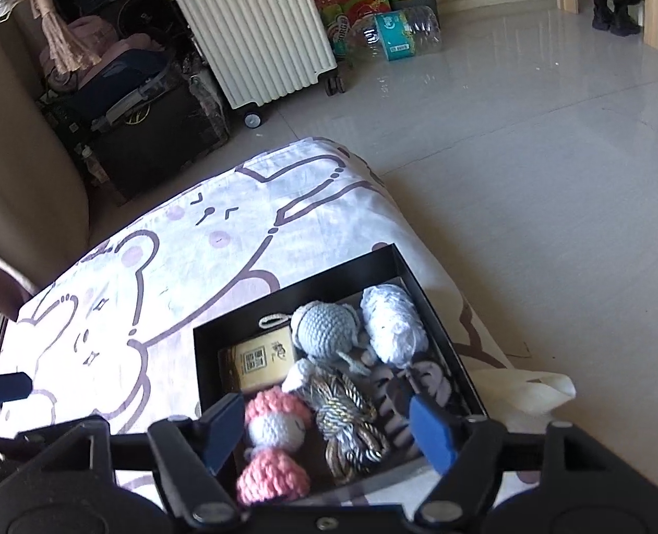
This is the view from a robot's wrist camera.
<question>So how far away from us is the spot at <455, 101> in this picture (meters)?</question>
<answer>0.90 m.</answer>
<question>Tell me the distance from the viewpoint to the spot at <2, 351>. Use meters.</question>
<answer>0.68 m.</answer>
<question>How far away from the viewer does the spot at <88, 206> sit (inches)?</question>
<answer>45 in.</answer>
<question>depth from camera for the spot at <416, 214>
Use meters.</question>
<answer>0.68 m.</answer>
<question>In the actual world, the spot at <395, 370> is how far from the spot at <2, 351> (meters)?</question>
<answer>0.94 m.</answer>
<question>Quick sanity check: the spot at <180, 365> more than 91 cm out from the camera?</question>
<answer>No.</answer>
